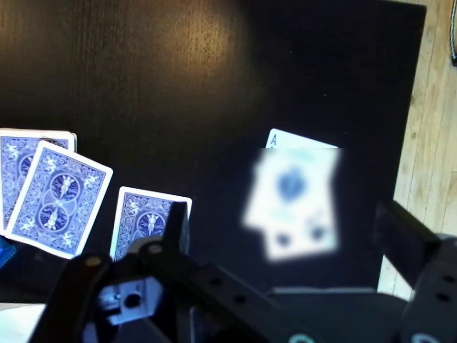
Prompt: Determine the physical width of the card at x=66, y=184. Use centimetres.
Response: 6.6 centimetres.

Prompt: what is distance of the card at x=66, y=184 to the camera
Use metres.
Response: 0.301 metres.

